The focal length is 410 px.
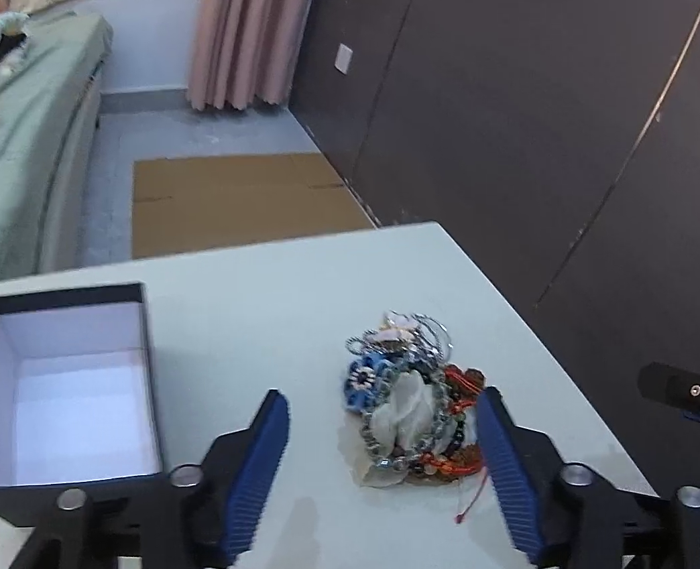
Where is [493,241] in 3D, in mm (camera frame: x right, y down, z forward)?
(300, -92, 829)

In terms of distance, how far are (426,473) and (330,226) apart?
999 mm

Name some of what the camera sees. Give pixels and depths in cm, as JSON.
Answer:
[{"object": "dark panelled wall", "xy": [581, 65], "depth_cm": 56.8}, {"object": "white table", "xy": [313, 567], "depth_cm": 17.8}]

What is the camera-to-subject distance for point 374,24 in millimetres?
1092

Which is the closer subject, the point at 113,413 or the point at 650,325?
the point at 113,413

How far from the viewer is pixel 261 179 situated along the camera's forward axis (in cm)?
127.8

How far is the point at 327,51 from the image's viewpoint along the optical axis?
54.06 inches

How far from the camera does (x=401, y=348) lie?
0.29 meters

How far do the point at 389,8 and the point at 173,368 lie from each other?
1180 millimetres

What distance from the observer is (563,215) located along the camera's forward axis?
66.6cm

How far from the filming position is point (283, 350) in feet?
0.92

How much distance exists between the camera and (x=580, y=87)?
58.2 cm

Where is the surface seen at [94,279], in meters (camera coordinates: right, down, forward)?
(-0.200, -0.005, 0.278)

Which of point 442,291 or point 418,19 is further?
point 418,19

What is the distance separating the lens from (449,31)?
32.92 inches

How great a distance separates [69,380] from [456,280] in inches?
13.00

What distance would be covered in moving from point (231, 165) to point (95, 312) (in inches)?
47.25

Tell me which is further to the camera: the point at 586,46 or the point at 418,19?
the point at 418,19
